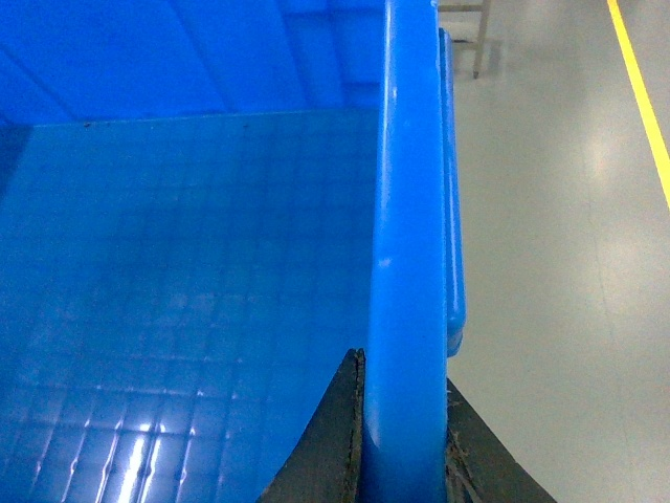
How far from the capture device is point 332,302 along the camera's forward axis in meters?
0.262

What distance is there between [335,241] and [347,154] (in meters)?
0.064

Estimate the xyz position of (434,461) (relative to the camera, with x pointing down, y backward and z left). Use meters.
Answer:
(0.035, -0.071, -0.016)

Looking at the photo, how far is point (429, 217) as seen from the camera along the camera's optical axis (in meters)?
0.090

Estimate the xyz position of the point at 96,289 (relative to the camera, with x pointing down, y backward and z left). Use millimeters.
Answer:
(21, -286, 167)

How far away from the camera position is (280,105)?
0.311 meters

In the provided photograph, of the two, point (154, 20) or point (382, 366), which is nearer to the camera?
point (382, 366)

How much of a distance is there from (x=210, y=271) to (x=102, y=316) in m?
0.082

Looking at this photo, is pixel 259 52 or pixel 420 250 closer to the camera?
pixel 420 250

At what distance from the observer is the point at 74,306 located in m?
0.293

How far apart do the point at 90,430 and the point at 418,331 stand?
0.243 metres

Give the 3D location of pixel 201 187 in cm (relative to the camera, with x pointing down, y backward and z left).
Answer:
(-5.1, -30.1, 10.0)

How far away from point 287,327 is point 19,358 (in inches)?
7.50

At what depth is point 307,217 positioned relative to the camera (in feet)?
0.925

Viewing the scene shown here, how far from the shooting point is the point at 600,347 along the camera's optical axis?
118.8 centimetres

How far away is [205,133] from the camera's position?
0.313 metres

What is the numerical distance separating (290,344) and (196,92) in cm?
20.4

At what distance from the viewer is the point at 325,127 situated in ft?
0.976

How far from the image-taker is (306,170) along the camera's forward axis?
0.293m

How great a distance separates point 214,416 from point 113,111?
25.2 cm
